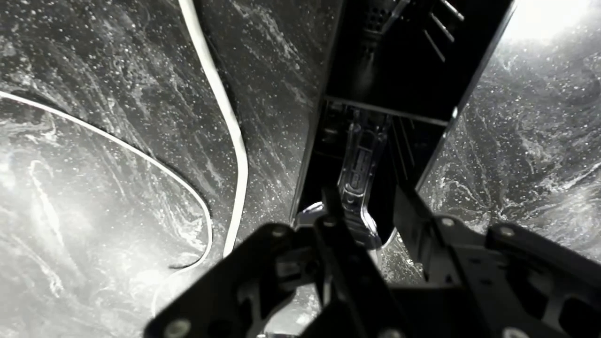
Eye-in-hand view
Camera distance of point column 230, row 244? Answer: Somewhere near 40.0 cm.
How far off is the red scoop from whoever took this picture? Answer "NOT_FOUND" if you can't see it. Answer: NOT_FOUND
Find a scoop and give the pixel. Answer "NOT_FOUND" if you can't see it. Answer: column 359, row 173
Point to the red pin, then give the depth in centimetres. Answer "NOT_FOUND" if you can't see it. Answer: NOT_FOUND
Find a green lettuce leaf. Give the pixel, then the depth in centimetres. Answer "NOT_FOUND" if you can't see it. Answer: NOT_FOUND
